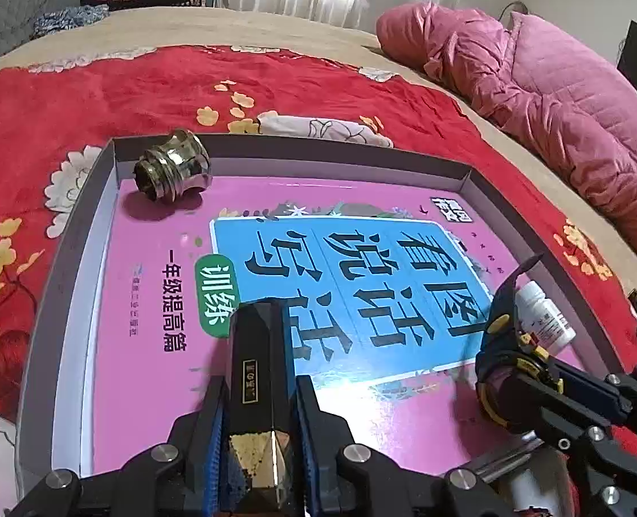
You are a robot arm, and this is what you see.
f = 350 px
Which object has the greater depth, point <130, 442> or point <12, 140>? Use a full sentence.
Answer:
Ranking point <130, 442> and point <12, 140> by depth, the farther comes out as point <12, 140>.
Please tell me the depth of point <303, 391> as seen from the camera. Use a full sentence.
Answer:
Looking through the camera, point <303, 391> is about 0.102 metres away.
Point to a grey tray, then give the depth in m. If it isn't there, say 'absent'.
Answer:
<69, 263>, 0.122 metres
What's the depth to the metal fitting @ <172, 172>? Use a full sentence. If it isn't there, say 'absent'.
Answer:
Seen from the camera, the metal fitting @ <172, 172> lies at a depth of 0.174 metres.
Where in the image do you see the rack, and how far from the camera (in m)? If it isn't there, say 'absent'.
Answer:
absent
